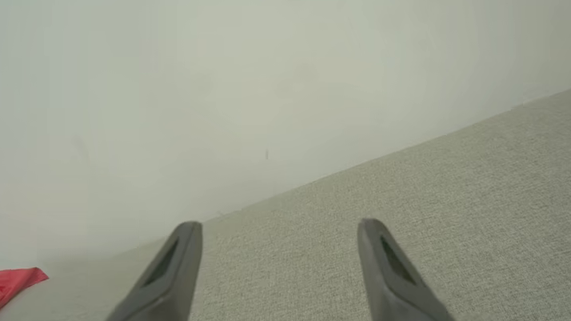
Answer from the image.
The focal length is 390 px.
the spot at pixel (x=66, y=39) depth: 23.6 inches
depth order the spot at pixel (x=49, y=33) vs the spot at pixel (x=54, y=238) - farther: the spot at pixel (x=54, y=238)
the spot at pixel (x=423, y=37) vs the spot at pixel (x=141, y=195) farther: the spot at pixel (x=141, y=195)
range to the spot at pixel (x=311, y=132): 24.3 inches
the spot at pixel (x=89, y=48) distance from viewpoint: 23.7 inches
